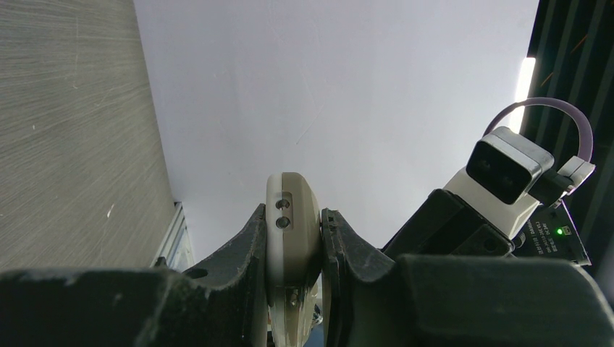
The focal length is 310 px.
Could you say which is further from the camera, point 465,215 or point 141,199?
point 141,199

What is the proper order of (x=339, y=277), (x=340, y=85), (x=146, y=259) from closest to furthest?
(x=339, y=277)
(x=146, y=259)
(x=340, y=85)

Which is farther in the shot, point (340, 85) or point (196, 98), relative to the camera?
point (340, 85)

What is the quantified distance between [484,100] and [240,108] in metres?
0.645

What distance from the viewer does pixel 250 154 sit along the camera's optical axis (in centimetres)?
77.8

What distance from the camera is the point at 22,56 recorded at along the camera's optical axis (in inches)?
11.55

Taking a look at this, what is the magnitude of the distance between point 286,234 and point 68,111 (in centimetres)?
37.1

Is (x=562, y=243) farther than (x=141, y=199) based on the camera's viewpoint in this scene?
No

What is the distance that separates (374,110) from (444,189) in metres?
0.575

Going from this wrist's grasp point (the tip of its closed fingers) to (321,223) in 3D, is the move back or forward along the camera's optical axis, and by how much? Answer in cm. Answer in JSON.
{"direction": "back", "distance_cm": 2.7}

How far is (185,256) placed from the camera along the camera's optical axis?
2.575 feet

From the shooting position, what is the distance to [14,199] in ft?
0.883

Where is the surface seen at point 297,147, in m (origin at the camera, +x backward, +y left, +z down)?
(-0.795, 0.025, -0.067)

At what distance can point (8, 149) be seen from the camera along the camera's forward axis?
26.8 cm

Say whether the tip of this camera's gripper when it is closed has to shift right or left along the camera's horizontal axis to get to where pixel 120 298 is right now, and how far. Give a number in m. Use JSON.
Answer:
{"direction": "left", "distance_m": 0.016}

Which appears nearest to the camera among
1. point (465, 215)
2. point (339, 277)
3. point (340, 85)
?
point (339, 277)

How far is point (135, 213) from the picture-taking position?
0.516m

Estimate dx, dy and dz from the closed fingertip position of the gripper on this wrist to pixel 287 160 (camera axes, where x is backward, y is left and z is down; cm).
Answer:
(-65.2, 4.8, -5.4)

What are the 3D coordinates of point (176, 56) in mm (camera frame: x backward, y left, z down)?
(-666, 280, -252)

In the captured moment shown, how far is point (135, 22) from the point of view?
585 millimetres

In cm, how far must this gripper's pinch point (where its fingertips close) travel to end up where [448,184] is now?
15.4

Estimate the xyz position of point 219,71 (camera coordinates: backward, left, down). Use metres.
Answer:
(-0.694, 0.196, -0.229)

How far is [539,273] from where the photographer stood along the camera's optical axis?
35 millimetres

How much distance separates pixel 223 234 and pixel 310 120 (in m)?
0.387

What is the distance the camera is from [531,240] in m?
0.257

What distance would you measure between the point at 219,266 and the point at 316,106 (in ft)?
2.337

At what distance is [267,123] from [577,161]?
2.047 feet
